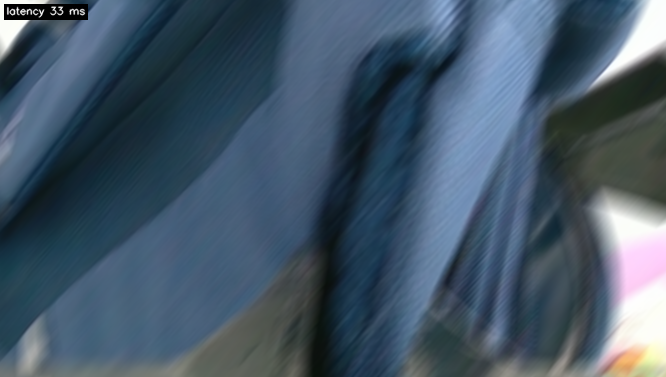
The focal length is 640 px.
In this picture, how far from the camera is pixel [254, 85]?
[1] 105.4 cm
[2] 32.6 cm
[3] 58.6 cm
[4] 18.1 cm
[4] 18.1 cm
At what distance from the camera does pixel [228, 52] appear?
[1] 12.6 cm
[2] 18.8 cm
[2] 18.8 cm
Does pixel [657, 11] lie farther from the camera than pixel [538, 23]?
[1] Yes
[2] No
[1] Yes
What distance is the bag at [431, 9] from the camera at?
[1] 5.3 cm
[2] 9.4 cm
[2] 9.4 cm
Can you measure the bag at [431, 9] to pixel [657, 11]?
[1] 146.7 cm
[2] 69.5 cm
[2] 69.5 cm
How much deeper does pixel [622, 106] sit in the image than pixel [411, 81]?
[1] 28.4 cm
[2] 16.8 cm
[2] 16.8 cm
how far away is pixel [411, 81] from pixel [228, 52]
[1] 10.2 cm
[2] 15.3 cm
[1] 10.2 cm
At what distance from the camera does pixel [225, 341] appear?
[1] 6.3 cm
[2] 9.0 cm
[2] 9.0 cm
